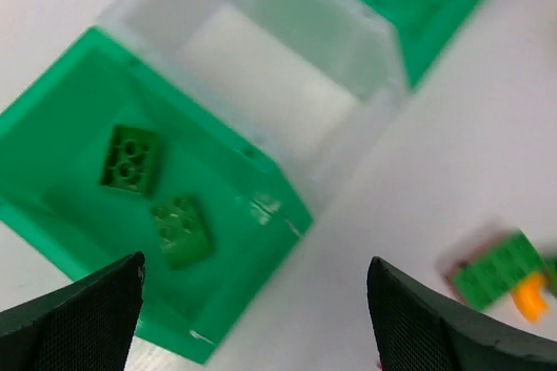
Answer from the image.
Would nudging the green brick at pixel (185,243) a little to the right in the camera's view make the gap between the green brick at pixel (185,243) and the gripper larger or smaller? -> Smaller.
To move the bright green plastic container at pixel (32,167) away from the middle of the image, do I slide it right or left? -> Left.
